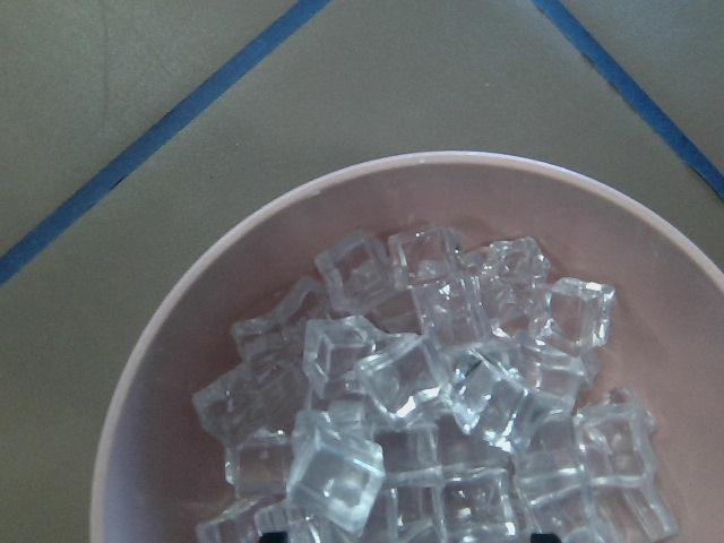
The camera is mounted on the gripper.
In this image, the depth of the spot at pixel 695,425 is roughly 185 millimeters.
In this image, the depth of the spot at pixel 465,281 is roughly 192 millimeters.
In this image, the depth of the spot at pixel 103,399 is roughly 239 millimeters.
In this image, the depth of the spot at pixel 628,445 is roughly 181 millimeters.
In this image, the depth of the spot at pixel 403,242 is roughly 193 millimeters.
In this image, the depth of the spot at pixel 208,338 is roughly 178 millimeters.
